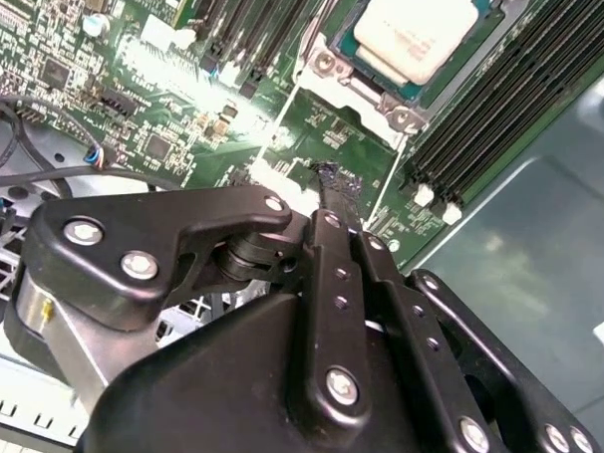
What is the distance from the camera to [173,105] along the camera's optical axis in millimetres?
199

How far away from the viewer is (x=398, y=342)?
0.087m

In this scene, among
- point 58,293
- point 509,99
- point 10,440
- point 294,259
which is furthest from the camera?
point 10,440

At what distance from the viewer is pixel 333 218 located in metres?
0.128

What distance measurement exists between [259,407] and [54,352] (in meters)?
0.041

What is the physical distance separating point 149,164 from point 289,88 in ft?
0.291

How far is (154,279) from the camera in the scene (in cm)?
6.9

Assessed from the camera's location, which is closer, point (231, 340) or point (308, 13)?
point (231, 340)

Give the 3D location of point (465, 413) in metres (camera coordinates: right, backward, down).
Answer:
(0.029, -0.069, 0.033)

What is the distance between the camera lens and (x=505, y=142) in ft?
0.673

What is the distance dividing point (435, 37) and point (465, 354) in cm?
13.7

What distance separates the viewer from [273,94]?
196mm

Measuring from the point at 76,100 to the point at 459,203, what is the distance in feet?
0.678

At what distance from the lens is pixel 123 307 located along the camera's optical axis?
0.066 meters

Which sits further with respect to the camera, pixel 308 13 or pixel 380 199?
pixel 380 199

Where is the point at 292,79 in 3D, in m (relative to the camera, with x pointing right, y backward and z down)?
(-0.005, -0.192, -0.072)

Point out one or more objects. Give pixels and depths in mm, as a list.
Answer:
- silvery cover (359,92): 187 mm
- cpu (419,28): 172 mm

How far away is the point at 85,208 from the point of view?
0.246ft
